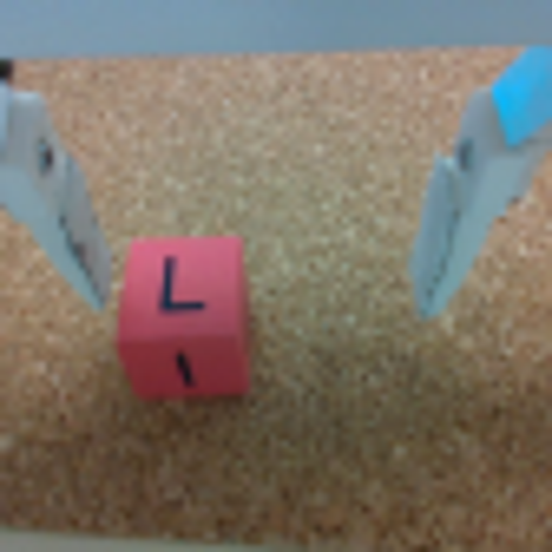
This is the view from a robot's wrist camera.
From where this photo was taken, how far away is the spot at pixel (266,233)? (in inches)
That's 10 inches.
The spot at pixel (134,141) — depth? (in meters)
The camera is 0.28 meters from the spot at pixel (134,141).
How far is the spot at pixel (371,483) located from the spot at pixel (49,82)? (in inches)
About 9 inches.
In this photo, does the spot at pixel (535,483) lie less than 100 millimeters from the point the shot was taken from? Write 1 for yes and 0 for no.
0
